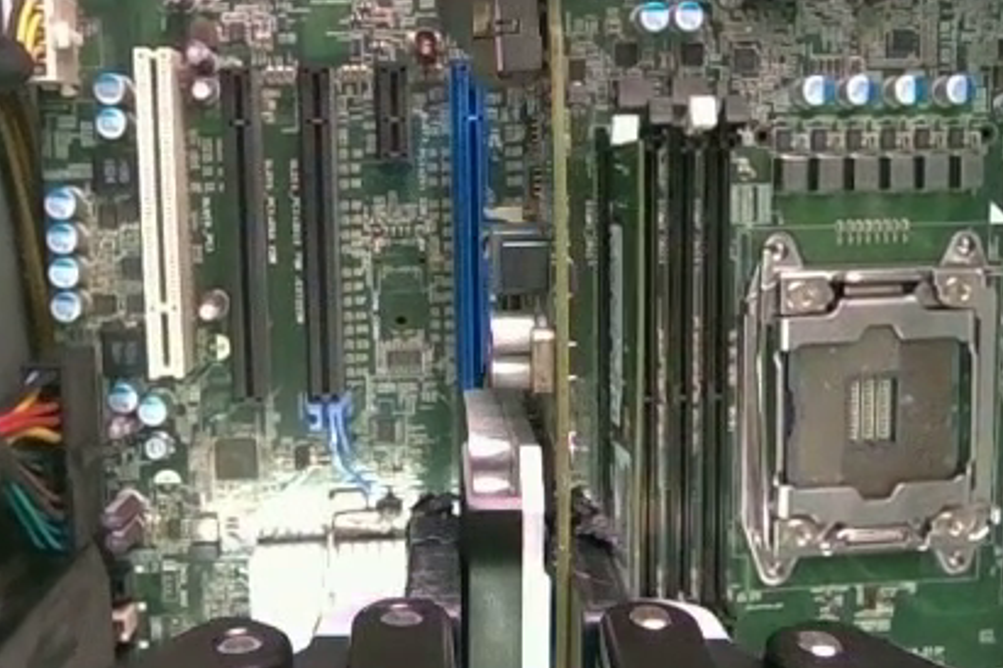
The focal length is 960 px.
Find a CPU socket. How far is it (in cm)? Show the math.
Position in the image: (867, 364)
Edges: (867, 269), (867, 552)
Span in the image = 552 - 269 = 283 px
Actual span ≈ 8.3 cm
Depth = focal length × actual span / span in the image = 960 × 8.3 / 283 = 28.2 cm
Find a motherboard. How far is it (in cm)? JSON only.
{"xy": [845, 213], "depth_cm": 27.3}
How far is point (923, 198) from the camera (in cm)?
27.4
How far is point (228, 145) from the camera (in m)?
0.258
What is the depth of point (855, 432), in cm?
27.7
